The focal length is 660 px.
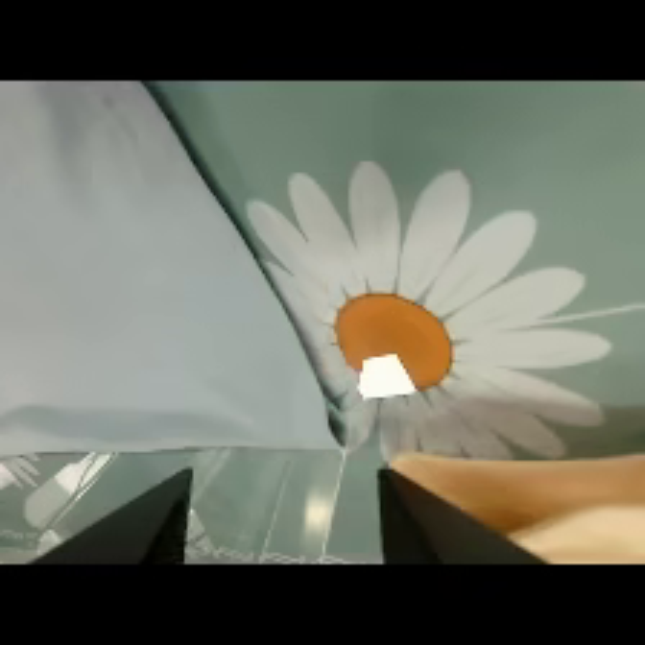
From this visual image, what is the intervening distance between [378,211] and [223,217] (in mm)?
56

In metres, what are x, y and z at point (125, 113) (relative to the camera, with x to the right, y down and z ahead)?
(-0.050, -0.079, 0.213)

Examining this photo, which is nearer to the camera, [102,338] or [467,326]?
[467,326]

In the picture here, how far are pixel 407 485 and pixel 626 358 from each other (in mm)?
75

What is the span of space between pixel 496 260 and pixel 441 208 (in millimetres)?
22

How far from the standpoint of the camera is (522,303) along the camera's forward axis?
0.19 m

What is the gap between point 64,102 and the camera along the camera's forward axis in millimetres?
221

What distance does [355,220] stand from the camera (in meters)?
0.20

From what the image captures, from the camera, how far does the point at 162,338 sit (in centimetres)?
28.1

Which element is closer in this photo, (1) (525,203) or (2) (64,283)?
(1) (525,203)

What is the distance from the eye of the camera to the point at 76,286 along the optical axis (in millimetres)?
284

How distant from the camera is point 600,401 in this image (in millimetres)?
205

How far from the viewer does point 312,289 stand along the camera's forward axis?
225mm

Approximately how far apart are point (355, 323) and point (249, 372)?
0.06 meters

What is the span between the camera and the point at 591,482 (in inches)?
7.63

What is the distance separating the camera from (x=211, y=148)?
20.7cm

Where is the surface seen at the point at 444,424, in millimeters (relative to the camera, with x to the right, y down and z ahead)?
(60, 24, 241)

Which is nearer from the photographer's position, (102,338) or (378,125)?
(378,125)

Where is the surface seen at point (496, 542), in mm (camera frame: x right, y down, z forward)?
(46, 40, 142)

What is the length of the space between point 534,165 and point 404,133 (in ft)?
0.11

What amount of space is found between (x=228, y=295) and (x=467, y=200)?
98mm
